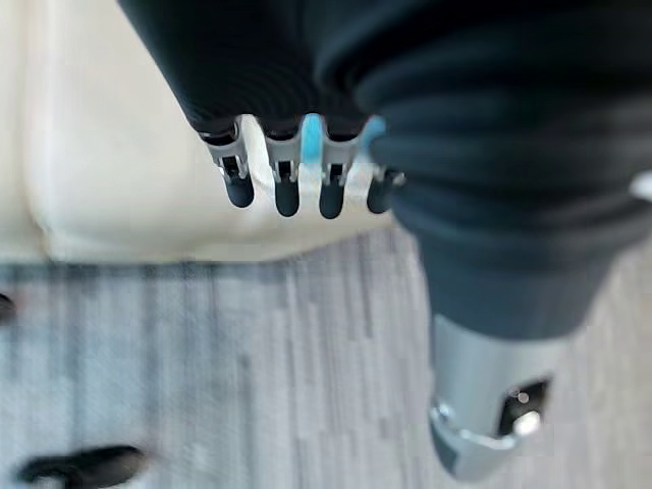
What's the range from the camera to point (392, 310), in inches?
42.4

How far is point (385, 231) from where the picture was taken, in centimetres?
108.6

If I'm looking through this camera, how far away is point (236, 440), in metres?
0.702

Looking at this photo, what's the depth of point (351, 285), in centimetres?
96.1

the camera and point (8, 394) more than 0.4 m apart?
Yes

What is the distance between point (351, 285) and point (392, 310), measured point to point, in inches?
8.1

